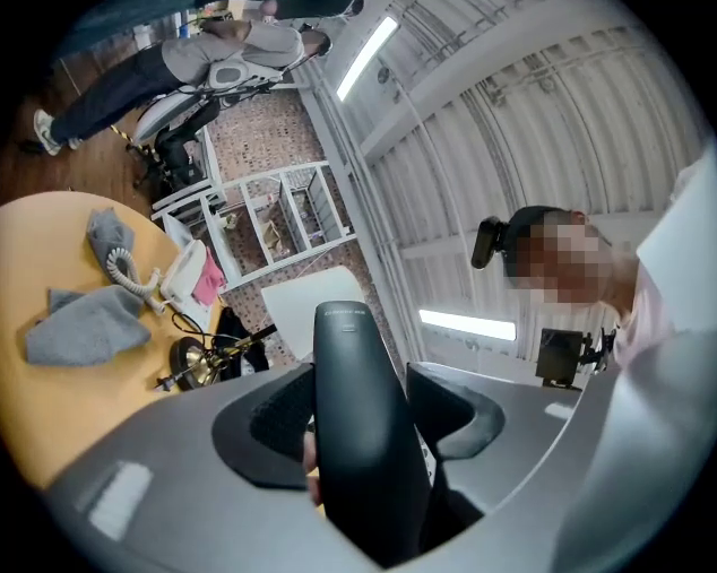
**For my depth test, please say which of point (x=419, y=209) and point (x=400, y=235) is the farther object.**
point (x=400, y=235)

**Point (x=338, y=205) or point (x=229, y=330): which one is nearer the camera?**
point (x=229, y=330)

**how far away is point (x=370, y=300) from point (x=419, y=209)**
1.57 m

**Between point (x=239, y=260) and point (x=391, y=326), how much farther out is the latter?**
1.13 m

